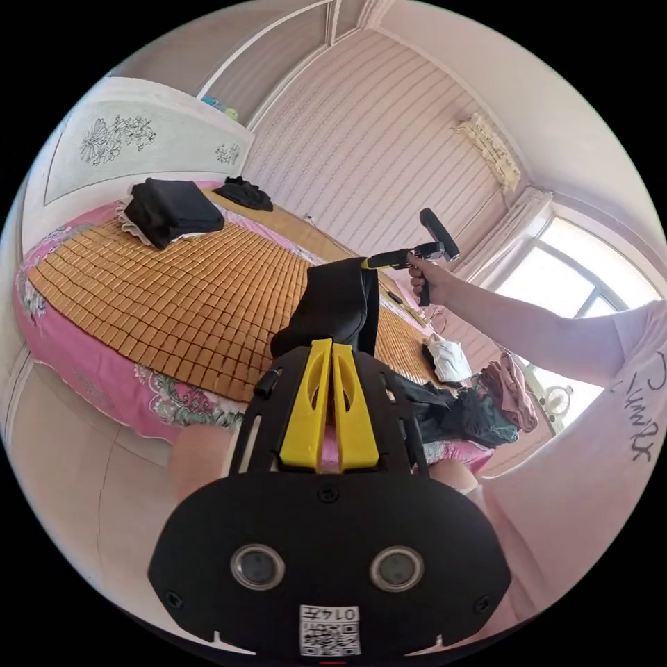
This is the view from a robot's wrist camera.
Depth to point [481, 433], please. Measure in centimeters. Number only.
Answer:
76.0
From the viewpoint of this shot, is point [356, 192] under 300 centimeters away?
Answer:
yes
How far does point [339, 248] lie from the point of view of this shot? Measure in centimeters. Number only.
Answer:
177.1
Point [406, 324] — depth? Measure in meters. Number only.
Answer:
1.367
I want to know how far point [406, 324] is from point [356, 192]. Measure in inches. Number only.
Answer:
59.1
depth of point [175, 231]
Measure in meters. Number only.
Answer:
0.395
